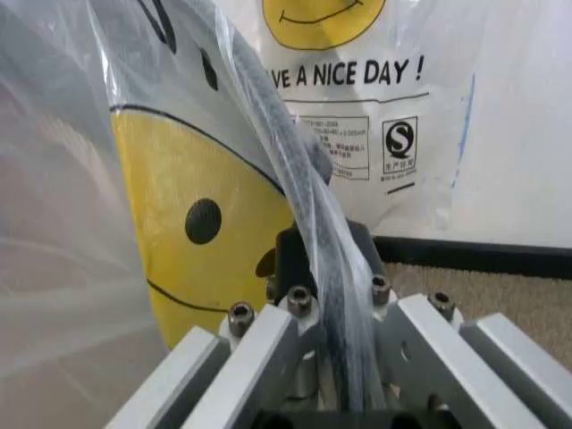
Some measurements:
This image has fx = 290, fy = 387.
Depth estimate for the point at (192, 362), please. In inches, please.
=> ~2.7 in
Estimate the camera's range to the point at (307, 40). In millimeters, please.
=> ~376 mm
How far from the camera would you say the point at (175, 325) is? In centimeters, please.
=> ~14.6 cm
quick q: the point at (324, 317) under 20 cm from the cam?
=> yep
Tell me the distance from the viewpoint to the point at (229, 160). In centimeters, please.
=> ~12.4 cm
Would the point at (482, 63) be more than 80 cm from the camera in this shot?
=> nope
